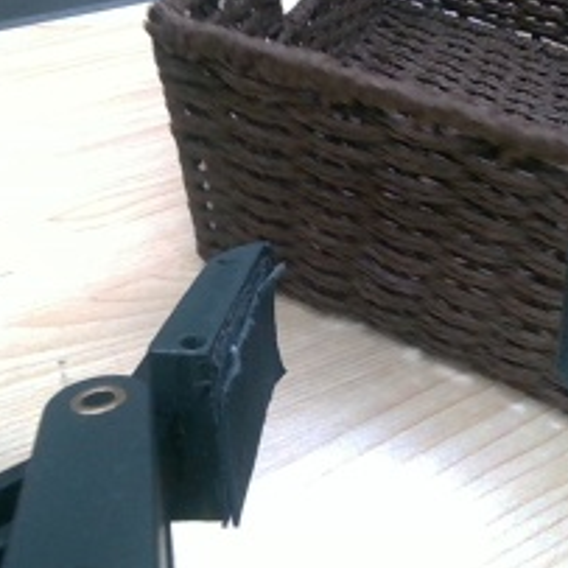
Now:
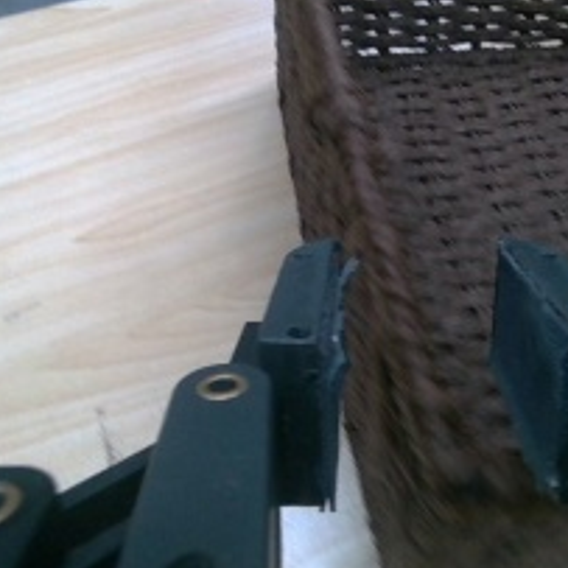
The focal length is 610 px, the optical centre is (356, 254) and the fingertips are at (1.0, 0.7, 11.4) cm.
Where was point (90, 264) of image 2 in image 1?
[60, 240]
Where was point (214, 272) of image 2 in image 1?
[173, 248]
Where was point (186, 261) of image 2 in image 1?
[148, 239]
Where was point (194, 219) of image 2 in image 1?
[159, 204]
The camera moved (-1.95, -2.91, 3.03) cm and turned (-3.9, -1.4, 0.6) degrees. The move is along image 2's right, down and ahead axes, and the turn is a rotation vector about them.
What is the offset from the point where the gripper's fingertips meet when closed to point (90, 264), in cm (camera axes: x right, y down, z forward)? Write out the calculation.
In image 1: (60, 240)
Lens distortion: small
With the camera's turn undone = (60, 240) rotated by (3.9, 1.4, -0.6) degrees = (77, 202)
Parallax in y = 202 - 264 = -62 px
Pixels from centre = 202 - 254 = -52 px
Depth = (focal length * move down - pixels from centre * move ahead) / parallax = (610 * (-2.91) - (-52) * 3.03) / (-62) = (-1775.1 - (-157.56)) / (-62) = -1617.54 / (-62) = 26.1 cm
Right of the camera = (x - centre x) * depth / focal length = (90 - 356) * 26.1 / 610 = -11.4 cm
Down from the camera = (y - centre y) * depth / focal length = (264 - 254) * 26.1 / 610 = 0.4 cm
From the fingertips = (right, down, depth) - fingertips = (-11.4, 0.4, 26.1) - (1.0, 0.7, 11.4) = (-12.4, -0.3, 14.7) cm
Between the fingers? no
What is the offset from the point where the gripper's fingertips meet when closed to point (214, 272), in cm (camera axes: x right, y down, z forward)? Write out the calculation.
In image 1: (173, 248)
Lens distortion: small
With the camera's turn undone = (173, 248) rotated by (3.9, 1.4, -0.6) degrees = (188, 208)
Parallax in y = 208 - 272 = -64 px
Pixels from centre = 208 - 254 = -46 px
Depth = (focal length * move down - pixels from centre * move ahead) / parallax = (610 * (-2.91) - (-46) * 3.03) / (-64) = (-1775.1 - (-139.38)) / (-64) = -1635.72 / (-64) = 25.6 cm
Right of the camera = (x - centre x) * depth / focal length = (214 - 356) * 25.6 / 610 = -6.0 cm
Down from the camera = (y - centre y) * depth / focal length = (272 - 254) * 25.6 / 610 = 0.8 cm
From the fingertips = (right, down, depth) - fingertips = (-6.0, 0.8, 25.6) - (1.0, 0.7, 11.4) = (-7.0, 0.1, 14.2) cm
Between the fingers? no
